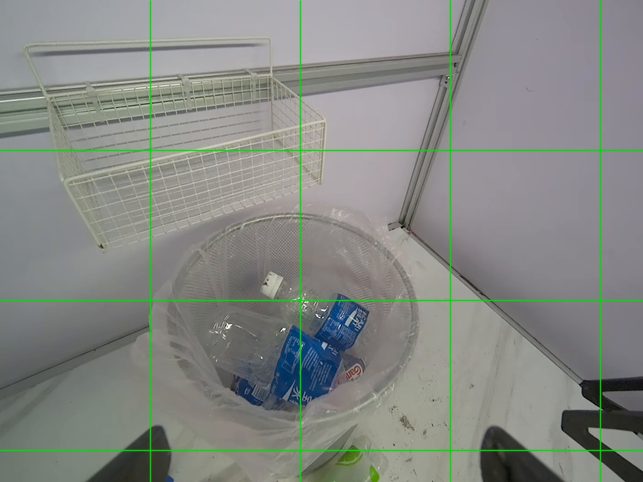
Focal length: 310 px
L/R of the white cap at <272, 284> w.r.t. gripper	left
